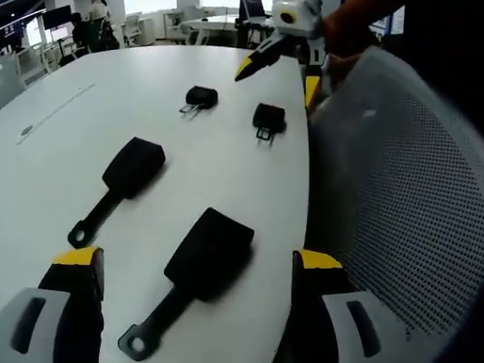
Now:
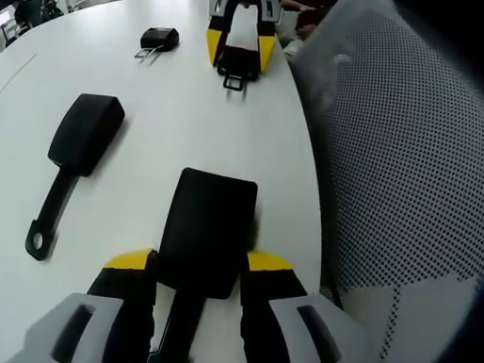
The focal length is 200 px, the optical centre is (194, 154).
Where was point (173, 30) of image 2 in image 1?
[213, 91]
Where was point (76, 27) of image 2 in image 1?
[131, 66]
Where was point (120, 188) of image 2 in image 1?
[153, 212]
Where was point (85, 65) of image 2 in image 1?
[138, 107]
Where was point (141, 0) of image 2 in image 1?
[192, 49]
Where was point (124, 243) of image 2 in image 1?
[148, 251]
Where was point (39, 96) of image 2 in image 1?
[95, 125]
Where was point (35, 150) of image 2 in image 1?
[88, 169]
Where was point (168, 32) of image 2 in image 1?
[209, 92]
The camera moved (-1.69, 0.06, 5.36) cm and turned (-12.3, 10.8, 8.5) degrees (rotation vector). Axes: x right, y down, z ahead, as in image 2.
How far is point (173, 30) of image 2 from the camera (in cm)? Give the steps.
Match in image 1: (213, 91)
Lens distortion: too large to triangulate
Estimated depth ~ 26.4 cm
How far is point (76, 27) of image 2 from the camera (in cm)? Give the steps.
Match in image 1: (131, 66)
Lens distortion: too large to triangulate
Estimated depth ~ 41.2 cm
